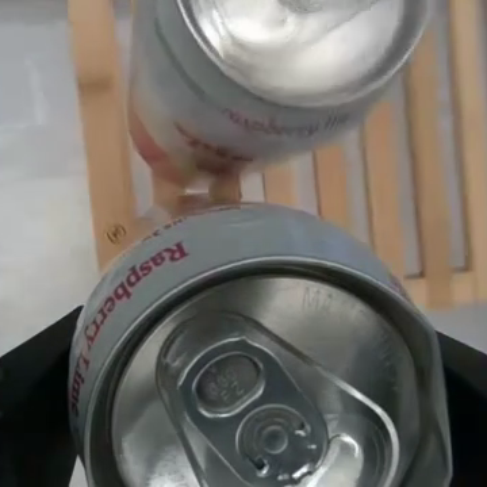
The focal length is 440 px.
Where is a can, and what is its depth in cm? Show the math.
Pixel: (259, 378)
Edge pixels: (72, 345), (437, 345)
Apparent size = 437 - 72 = 365 px
Real size: about 6.1 cm
Distance = focal length * real size / apparent size = 440 * 6.1 / 365 = 7.4 cm
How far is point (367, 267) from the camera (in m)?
0.068
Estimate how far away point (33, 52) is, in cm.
35.3
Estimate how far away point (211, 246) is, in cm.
7.0
